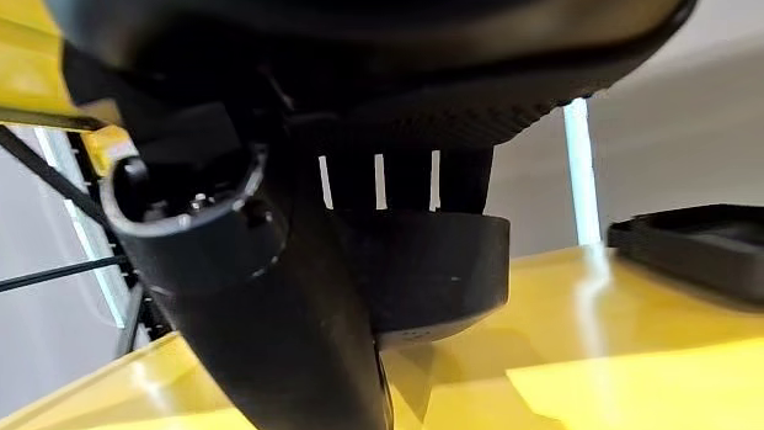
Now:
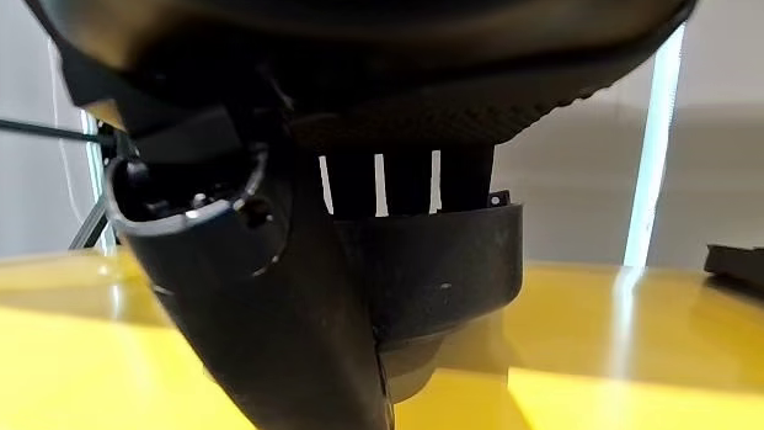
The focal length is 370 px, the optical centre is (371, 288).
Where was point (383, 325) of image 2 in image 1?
on the gripper
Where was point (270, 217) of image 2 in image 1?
on the gripper
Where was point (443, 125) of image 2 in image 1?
on the gripper
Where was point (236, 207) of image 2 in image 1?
on the gripper
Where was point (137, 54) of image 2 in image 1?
on the gripper
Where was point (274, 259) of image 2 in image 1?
on the gripper
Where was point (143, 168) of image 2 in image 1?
on the gripper
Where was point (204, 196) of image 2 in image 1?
on the gripper
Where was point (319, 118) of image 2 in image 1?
on the gripper
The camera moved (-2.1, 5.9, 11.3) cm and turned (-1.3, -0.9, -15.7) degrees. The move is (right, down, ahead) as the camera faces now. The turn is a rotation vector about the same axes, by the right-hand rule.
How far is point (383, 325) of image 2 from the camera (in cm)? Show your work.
In image 1: it moves with the camera, so can't triangulate
Depth by eye ≈ 9.5 cm
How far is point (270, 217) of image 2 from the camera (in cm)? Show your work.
In image 1: it moves with the camera, so can't triangulate
Depth by eye ≈ 5.8 cm
